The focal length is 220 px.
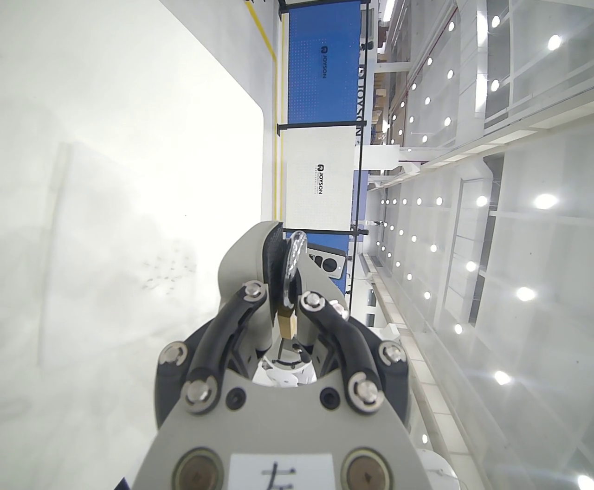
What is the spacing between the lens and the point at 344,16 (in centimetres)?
251.3

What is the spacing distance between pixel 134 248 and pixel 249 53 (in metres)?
2.528

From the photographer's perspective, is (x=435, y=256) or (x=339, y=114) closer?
(x=339, y=114)

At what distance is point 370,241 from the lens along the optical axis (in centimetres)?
738.2

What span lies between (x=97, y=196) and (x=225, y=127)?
0.294m

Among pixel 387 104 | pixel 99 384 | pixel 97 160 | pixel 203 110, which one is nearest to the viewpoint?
pixel 97 160

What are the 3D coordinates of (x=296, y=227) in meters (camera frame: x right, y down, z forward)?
(0.110, -0.257, 3.300)

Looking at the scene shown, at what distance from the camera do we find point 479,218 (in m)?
4.334

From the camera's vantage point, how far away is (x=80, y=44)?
168mm

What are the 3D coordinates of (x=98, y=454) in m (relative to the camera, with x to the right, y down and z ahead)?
(-0.217, 0.238, 0.223)

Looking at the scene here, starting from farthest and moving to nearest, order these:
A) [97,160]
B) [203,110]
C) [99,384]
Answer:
1. [203,110]
2. [99,384]
3. [97,160]

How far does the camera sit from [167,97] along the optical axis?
0.913 feet

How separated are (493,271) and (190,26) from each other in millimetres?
5453

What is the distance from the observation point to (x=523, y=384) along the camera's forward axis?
3.146 meters

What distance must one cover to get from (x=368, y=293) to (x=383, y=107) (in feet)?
18.913

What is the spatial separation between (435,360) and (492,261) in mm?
2684

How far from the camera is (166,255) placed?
30.6 centimetres

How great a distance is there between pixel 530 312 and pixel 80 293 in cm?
511.9

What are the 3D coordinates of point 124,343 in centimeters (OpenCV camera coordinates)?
(-19.5, 11.7, 25.2)

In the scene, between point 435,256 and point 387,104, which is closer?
point 435,256

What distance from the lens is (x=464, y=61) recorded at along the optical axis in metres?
4.222

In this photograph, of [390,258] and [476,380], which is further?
[390,258]

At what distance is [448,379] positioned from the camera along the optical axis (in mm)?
4648
